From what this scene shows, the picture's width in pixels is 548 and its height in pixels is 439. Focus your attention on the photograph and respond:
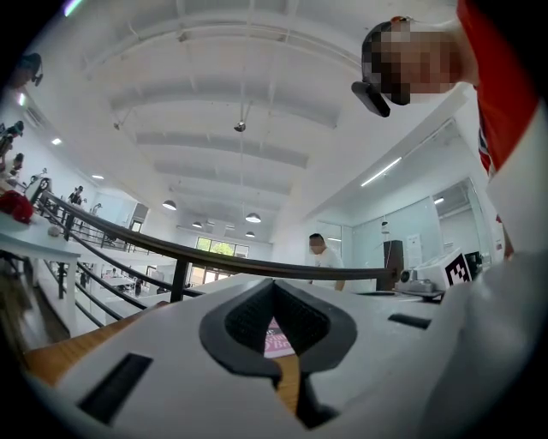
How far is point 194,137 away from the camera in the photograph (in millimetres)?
2880

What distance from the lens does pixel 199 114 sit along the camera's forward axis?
87.61 inches

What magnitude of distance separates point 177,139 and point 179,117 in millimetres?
837

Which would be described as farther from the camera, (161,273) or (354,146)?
(161,273)

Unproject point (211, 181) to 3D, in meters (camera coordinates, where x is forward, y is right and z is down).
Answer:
(4.536, -2.354, -1.389)

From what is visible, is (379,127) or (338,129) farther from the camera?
(338,129)

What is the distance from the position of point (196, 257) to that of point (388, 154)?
6.505 ft

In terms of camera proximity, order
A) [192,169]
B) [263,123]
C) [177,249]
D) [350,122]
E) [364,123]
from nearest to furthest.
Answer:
[177,249] → [364,123] → [350,122] → [263,123] → [192,169]

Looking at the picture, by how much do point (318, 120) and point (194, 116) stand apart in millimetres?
2765

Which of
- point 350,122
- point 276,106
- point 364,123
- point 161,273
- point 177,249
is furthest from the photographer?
point 161,273

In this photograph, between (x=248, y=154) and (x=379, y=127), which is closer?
(x=379, y=127)

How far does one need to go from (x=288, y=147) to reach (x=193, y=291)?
3.432 meters

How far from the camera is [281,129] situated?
100.92 inches

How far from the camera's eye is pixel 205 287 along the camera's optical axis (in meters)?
1.503

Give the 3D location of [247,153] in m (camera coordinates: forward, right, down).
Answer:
(3.324, -0.721, -1.799)

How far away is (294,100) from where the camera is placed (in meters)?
1.888

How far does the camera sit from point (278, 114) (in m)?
2.140

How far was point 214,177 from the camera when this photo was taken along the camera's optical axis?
14.630 ft

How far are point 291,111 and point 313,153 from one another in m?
1.289

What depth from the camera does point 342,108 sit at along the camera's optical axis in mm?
1847

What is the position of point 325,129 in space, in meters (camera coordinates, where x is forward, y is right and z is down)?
(2.301, 1.092, -1.852)

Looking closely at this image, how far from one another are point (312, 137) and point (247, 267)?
3104 mm

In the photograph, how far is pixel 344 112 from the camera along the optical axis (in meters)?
1.825
